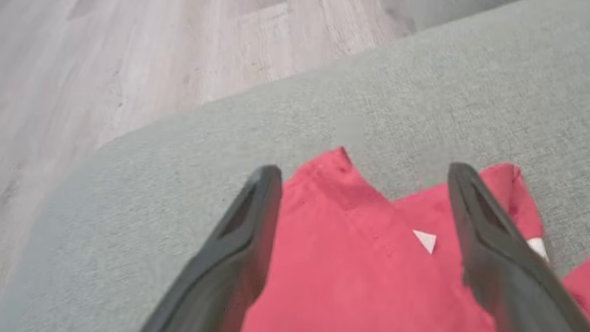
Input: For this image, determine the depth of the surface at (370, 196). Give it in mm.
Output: Approximately 167 millimetres.
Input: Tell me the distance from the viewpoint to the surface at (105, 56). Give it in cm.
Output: Approximately 120.5 centimetres.
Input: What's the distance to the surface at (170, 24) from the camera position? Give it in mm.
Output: Approximately 1198 millimetres.
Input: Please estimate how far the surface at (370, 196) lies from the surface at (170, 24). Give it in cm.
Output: Approximately 116.2 centimetres.
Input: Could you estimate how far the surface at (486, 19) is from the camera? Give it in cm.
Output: Approximately 28.2 centimetres.
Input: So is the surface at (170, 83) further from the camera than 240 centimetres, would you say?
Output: No.
